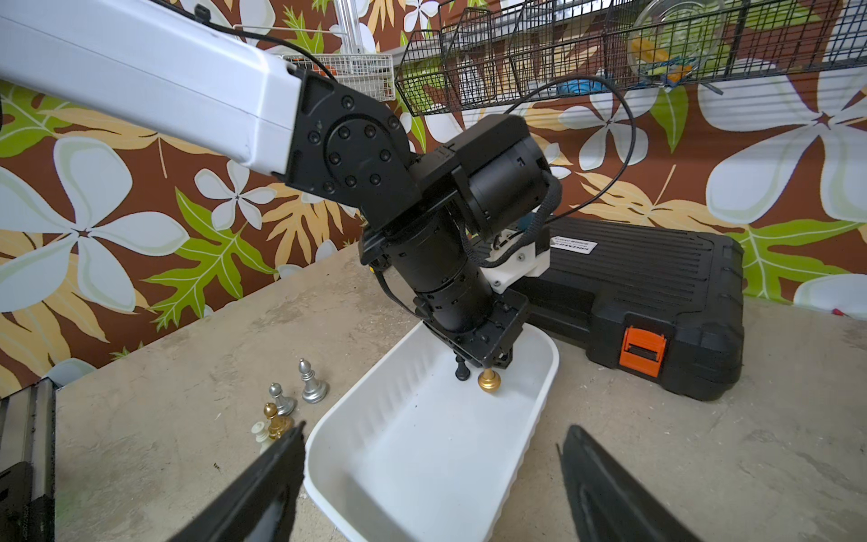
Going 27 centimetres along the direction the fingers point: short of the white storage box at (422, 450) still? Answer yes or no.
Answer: no
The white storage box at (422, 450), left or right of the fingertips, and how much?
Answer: Probably 10 millimetres left.
